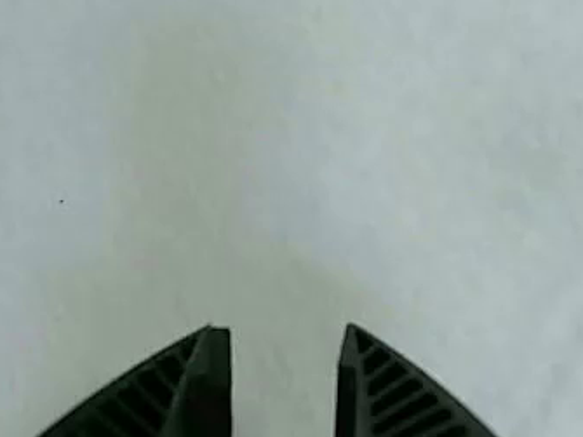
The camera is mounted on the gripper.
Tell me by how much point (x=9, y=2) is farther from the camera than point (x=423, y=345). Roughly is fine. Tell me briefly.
The depth gap between point (x=423, y=345) and the farther point (x=9, y=2) is 7 cm.
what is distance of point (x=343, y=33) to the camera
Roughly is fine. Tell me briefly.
In camera coordinates, point (x=343, y=33) has a depth of 20 cm.
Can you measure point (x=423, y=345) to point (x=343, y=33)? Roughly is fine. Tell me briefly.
The estimated distance from point (x=343, y=33) to point (x=423, y=345) is 8 cm.
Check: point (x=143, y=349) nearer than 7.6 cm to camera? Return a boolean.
false
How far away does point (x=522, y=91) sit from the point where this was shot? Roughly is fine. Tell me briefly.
In this image, the depth of point (x=522, y=91) is roughly 18 cm.
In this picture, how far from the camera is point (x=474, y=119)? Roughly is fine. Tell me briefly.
The distance from the camera to point (x=474, y=119) is 18 cm.
